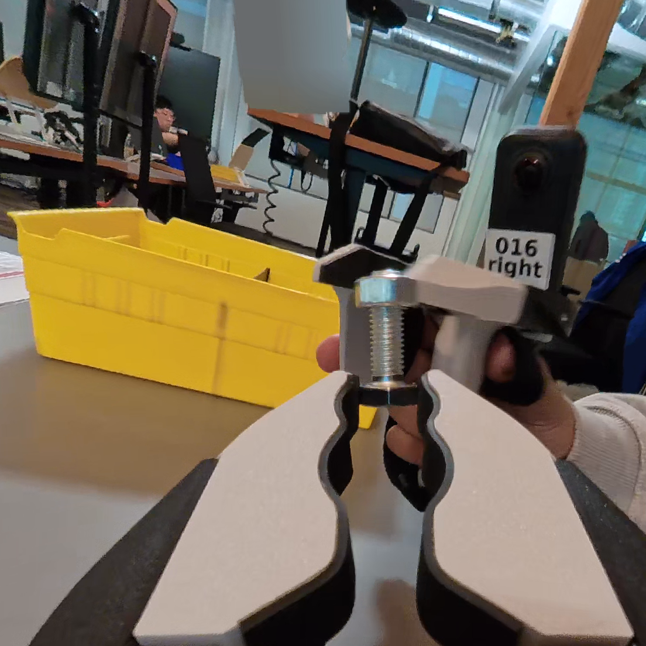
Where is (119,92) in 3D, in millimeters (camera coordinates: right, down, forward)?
(-467, -526, 1363)

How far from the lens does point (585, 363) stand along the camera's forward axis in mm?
2013

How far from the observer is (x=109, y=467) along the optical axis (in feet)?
0.924

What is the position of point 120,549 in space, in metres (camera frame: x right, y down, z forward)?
(-0.032, 0.037, 0.076)

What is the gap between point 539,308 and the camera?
0.586ft

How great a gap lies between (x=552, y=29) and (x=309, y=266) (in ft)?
14.277

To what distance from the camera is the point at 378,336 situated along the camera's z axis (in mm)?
130

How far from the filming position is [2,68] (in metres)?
2.390

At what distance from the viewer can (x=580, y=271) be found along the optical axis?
356.4 centimetres

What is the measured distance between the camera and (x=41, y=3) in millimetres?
990

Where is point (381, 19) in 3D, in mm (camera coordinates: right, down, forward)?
(396, -1710, 3135)

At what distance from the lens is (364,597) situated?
0.698ft

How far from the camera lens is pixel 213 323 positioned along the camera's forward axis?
0.375 metres

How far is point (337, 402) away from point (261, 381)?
28.3 cm

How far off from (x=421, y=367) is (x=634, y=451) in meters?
0.172
